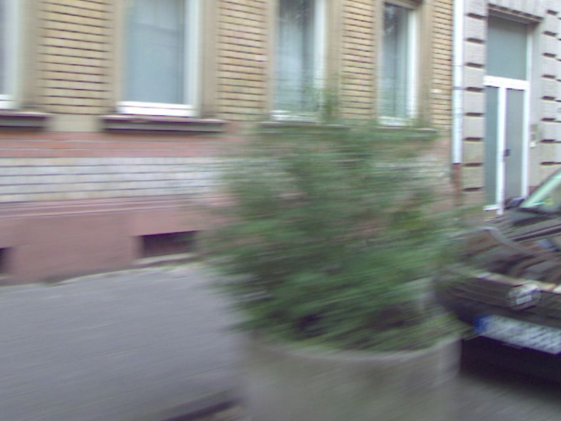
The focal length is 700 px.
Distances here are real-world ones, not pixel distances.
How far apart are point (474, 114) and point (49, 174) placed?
22.9 feet

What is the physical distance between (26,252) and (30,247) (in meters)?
0.05

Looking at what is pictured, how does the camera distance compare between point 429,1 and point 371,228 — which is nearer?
point 371,228

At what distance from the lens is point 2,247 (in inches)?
239

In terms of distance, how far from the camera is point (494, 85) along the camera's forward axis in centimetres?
1182

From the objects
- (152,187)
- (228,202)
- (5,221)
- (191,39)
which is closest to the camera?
(228,202)

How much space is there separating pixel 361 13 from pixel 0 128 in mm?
5117

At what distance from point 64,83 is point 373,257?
3.87 metres

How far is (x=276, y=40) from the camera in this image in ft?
29.4

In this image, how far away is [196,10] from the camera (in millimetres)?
7527

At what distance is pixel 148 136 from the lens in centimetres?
701

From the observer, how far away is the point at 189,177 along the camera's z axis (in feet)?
10.9

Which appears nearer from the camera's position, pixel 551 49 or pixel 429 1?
pixel 429 1

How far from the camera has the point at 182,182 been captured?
10.7 feet

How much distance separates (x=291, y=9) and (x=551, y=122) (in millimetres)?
6424

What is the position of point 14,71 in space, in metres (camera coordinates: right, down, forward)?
(-2.42, -1.21, 6.14)

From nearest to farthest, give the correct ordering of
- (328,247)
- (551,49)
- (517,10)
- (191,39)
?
1. (191,39)
2. (328,247)
3. (517,10)
4. (551,49)

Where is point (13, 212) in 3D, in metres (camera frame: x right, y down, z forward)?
(-2.33, 0.02, 5.98)

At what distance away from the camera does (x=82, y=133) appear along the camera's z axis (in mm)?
6491

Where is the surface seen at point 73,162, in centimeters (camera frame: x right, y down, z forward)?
(-195, -43, 646)

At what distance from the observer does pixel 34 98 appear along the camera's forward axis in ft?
20.1

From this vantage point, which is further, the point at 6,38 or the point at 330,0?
the point at 330,0

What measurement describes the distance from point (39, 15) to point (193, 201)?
3626 mm
